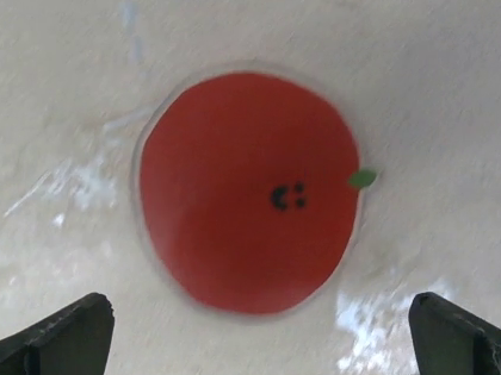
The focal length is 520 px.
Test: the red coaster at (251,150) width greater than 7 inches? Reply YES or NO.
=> NO
